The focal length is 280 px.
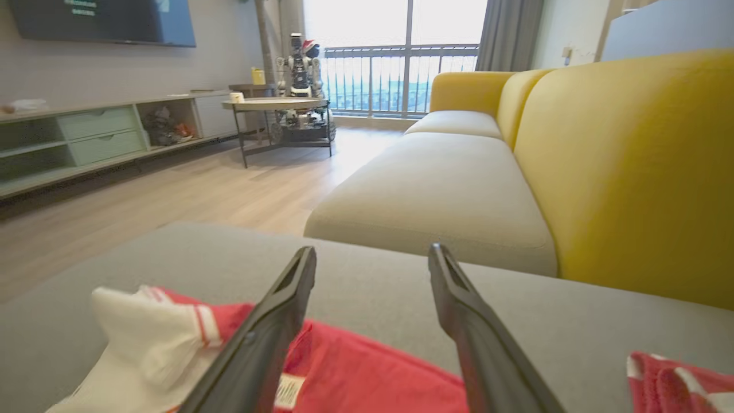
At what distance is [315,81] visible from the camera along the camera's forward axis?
278.8cm

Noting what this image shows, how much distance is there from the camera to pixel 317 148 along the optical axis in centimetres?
273.1

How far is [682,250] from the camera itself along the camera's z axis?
0.41m

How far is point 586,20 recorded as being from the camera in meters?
1.47

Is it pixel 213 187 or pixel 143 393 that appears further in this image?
pixel 213 187

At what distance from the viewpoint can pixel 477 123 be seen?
1.76 m

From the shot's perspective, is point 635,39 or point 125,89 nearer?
point 635,39

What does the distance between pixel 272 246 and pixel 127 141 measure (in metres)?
2.10

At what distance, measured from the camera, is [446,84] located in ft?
8.29

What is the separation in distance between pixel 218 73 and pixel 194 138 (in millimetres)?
921

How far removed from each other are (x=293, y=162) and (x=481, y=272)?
211.7cm

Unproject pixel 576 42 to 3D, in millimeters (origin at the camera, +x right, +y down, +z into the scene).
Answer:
(1218, -1098, 1604)

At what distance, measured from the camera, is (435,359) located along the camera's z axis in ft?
0.87

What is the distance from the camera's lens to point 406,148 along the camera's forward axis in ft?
3.78

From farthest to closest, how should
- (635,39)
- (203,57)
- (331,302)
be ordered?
(203,57) > (635,39) > (331,302)

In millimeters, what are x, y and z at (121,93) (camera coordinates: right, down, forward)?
(-1822, -1012, 2019)

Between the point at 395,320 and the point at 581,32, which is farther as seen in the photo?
the point at 581,32

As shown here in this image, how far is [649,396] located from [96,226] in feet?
6.33

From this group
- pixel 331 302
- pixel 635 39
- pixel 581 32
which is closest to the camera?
pixel 331 302

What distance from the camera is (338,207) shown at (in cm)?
67.9

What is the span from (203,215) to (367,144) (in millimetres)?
1848

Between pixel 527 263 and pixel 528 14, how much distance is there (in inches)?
130.78

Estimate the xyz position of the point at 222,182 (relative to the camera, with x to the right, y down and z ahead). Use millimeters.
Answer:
(-968, -316, 1884)
